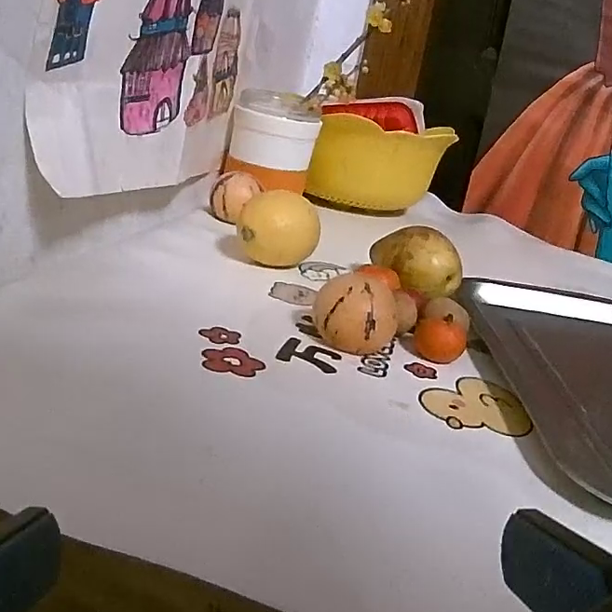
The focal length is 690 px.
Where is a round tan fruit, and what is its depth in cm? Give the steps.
Position in the image: (355, 312)
Edge pixels: (312, 314), (396, 314)
Apparent span = 396 - 312 = 84 px
Actual span ≈ 4.4 cm
Depth = focal length * actual span / apparent span = 690 * 4.4 / 84 = 36.1 cm
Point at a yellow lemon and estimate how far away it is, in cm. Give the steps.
Position in the image: (277, 224)
Edge pixels: (238, 228), (319, 228)
Apparent span = 319 - 238 = 81 px
Actual span ≈ 5.6 cm
Depth = focal length * actual span / apparent span = 690 * 5.6 / 81 = 47.7 cm
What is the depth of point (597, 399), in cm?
37.6
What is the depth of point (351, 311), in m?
0.355
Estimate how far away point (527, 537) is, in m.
0.125
